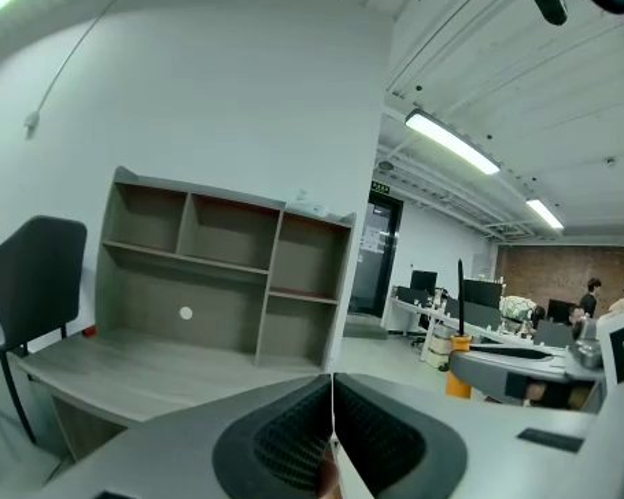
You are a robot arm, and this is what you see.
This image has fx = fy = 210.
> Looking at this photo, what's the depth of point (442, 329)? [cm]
238.1 cm
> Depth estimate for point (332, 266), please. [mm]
835 mm
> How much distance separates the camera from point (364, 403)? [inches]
2.9 in
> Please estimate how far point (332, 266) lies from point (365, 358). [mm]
2197 mm
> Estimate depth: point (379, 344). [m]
3.021 m
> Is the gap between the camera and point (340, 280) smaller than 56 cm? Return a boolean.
false
